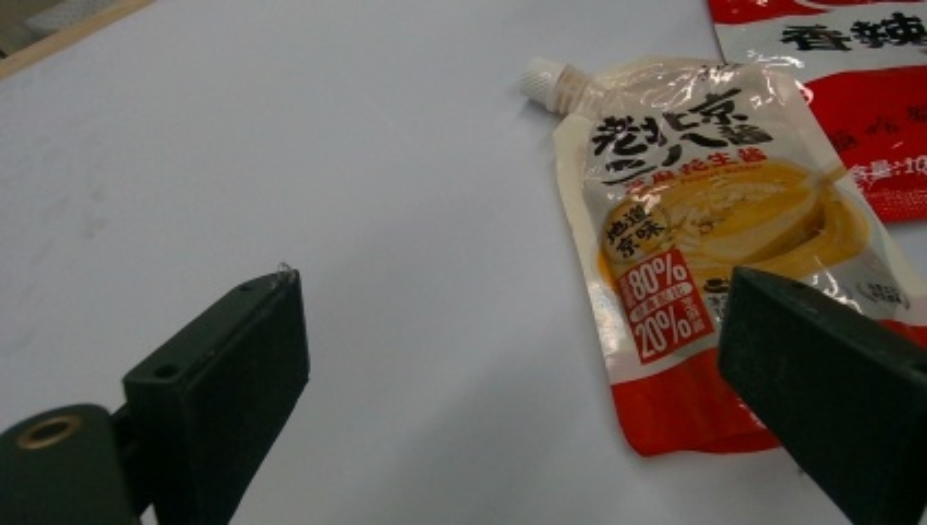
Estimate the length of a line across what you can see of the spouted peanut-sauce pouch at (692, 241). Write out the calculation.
Actual size ~ 8.7 cm
Edge pixels: (585, 273), (862, 193)
Apparent size = sqrt((862 - 585)**2 + (273 - 193)**2) = 288 px
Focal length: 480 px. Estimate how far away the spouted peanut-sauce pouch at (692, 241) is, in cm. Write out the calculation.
Distance = focal length * actual size / apparent size = 480 * 8.7 / 288 = 14.5 cm
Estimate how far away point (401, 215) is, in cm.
19.3
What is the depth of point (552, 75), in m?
0.200
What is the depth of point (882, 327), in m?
0.071
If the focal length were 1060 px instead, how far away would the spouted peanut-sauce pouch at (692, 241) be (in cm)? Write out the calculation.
Distance = focal length * actual size / apparent size = 1060 * 8.7 / 288 = 32.0 cm
